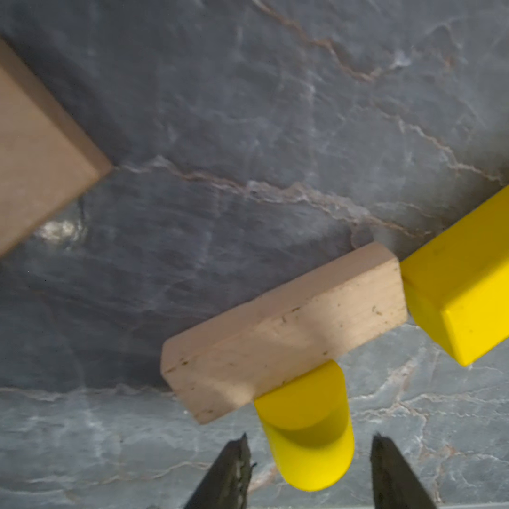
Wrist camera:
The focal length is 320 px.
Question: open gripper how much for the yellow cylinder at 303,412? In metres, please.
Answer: approx. 0.026 m

